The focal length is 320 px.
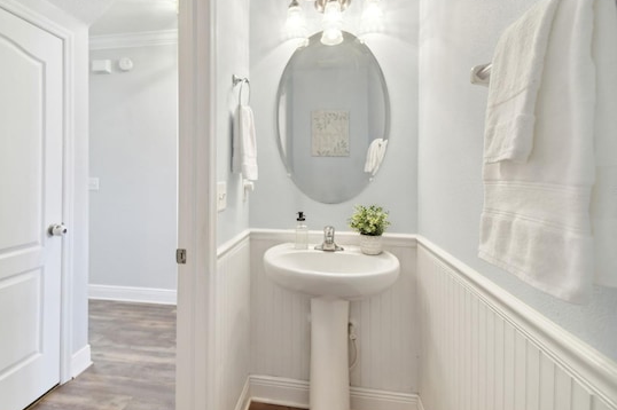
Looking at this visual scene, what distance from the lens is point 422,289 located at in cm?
164

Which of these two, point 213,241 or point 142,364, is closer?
point 213,241

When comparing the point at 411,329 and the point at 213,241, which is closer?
the point at 213,241

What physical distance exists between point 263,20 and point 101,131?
2157 millimetres

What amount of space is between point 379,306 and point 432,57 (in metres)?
1.24

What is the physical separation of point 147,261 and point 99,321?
2.01 ft

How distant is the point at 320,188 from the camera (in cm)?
179

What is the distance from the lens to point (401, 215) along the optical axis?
1.76 meters

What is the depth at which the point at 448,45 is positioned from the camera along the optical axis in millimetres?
1264

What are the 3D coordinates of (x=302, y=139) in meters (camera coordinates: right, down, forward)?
(-0.04, -0.37, 1.79)

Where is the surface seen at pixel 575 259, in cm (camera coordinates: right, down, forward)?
(35, 7, 46)

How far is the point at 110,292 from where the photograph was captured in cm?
307

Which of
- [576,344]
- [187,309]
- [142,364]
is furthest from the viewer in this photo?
[142,364]

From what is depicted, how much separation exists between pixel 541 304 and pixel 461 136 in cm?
60

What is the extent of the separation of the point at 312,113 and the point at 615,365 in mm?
1513

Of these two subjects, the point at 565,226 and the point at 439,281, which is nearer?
the point at 565,226

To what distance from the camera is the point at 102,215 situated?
3025 mm

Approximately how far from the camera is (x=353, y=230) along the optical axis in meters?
1.76

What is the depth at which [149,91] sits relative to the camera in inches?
114

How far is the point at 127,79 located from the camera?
2900 millimetres

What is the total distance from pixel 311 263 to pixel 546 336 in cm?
102

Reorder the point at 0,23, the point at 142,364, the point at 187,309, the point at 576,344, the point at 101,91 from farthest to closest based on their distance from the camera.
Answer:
the point at 101,91 > the point at 142,364 > the point at 0,23 > the point at 187,309 > the point at 576,344

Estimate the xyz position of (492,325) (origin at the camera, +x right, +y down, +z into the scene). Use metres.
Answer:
(0.50, 0.33, 0.94)
